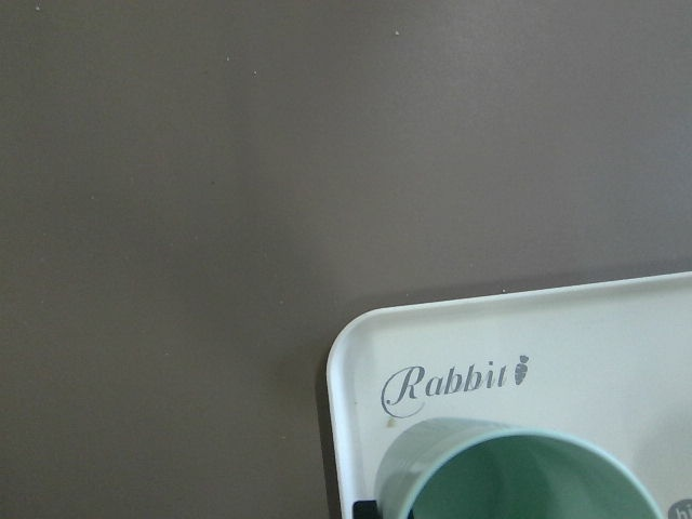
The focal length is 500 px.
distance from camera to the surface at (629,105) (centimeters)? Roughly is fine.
31 cm
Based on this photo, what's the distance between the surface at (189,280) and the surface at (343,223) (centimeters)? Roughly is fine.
9 cm
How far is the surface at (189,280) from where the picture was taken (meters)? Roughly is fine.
0.28 m
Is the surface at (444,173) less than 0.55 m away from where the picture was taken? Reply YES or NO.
YES
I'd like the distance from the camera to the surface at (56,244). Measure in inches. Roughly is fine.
11 in
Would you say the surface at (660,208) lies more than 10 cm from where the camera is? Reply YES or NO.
YES
